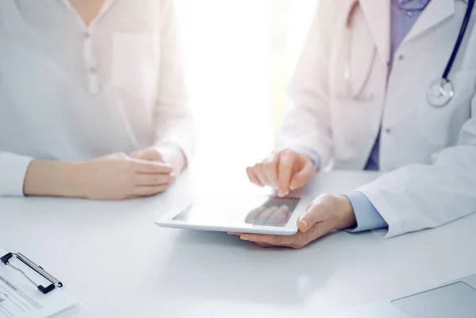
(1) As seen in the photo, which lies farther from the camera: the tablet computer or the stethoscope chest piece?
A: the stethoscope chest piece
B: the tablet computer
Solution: A: the stethoscope chest piece
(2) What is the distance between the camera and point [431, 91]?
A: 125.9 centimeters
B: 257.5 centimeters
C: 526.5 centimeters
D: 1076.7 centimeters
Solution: A: 125.9 centimeters
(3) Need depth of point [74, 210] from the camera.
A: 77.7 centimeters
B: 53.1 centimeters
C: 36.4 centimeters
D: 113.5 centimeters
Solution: D: 113.5 centimeters
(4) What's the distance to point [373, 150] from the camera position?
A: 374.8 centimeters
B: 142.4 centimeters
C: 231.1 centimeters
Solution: B: 142.4 centimeters
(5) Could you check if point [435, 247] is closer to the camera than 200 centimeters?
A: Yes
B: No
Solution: A: Yes
